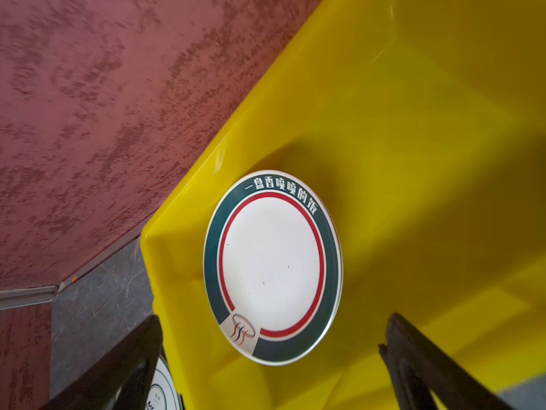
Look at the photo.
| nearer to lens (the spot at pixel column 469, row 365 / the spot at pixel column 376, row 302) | the spot at pixel column 469, row 365 |
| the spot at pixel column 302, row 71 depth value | 0.209 m |
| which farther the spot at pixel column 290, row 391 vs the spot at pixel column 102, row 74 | the spot at pixel column 290, row 391 |
